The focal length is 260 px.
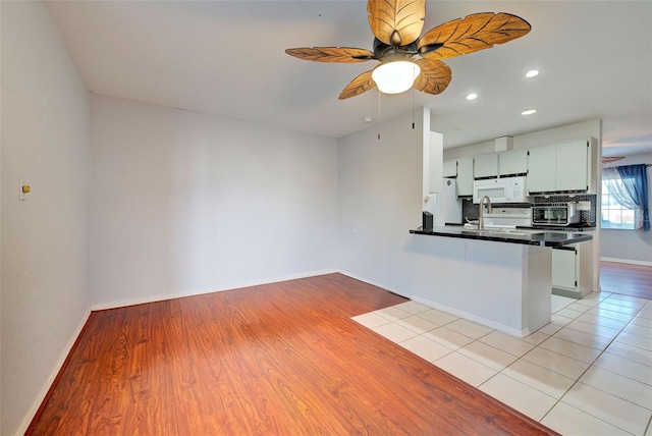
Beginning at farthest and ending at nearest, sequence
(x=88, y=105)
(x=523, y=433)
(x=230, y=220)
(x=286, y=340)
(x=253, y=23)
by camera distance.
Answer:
(x=230, y=220) > (x=88, y=105) > (x=286, y=340) > (x=253, y=23) > (x=523, y=433)

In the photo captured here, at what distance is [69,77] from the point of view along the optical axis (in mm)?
2289

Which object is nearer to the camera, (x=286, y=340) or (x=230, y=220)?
(x=286, y=340)

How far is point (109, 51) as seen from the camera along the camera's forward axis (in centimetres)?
222

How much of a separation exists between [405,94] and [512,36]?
163 cm

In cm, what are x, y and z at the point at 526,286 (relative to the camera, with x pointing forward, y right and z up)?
(245, 188, -64)

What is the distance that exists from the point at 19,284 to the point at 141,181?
217cm

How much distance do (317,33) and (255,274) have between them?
130 inches

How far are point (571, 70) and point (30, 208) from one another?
4277 mm

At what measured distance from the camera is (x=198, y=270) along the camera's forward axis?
12.0 feet

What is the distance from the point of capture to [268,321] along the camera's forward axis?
2846mm

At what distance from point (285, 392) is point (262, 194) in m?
2.96

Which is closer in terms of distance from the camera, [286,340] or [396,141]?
[286,340]

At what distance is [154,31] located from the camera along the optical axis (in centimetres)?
196

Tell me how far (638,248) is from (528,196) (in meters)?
4.09

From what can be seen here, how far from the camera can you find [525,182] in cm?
426

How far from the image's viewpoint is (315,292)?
378 cm

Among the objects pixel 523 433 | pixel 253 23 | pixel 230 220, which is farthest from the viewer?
pixel 230 220

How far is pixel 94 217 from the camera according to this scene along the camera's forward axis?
3037mm

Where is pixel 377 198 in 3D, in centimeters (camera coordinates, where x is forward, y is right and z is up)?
(411, 81, 31)

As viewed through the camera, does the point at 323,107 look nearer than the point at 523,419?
No

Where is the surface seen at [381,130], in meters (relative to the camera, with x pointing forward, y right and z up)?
(3.98, 0.85, 1.33)

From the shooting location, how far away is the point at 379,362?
2.09 meters
